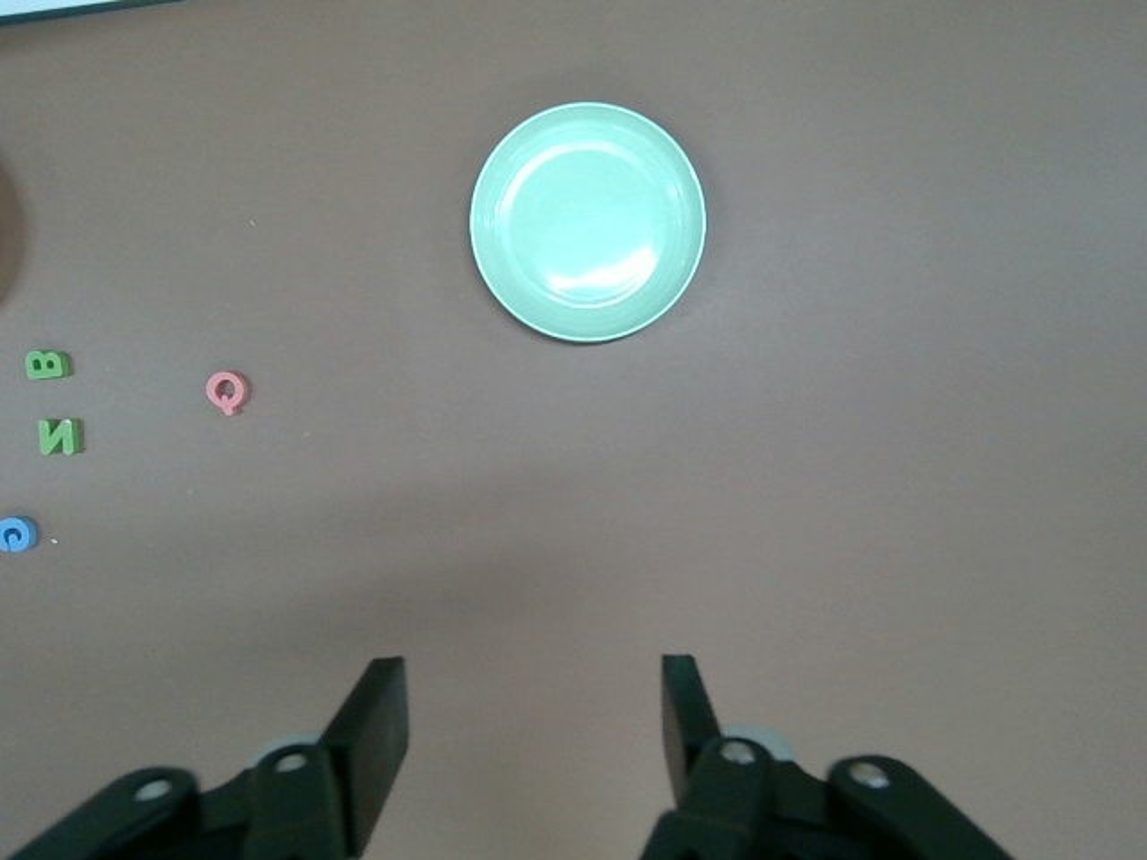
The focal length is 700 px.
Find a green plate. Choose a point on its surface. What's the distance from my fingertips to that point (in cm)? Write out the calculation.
Where the fingertips would meet: pixel (532, 685), depth ~ 16.4 cm
Green plate: pixel (586, 210), depth ~ 59.9 cm
Ahead = object depth - fingertip depth = 59.9 - 16.4 = 43.5 cm
Right of the fingertips ~ 1.9 cm
Down from the fingertips ~ -25.2 cm
Straight-line distance = sqrt(ahead**2 + right**2 + down**2) = sqrt(43.5**2 + 1.9**2 + (-25.2)**2) = 50.3 cm
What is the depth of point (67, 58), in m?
0.594
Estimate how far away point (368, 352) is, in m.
0.613
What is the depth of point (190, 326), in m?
0.612
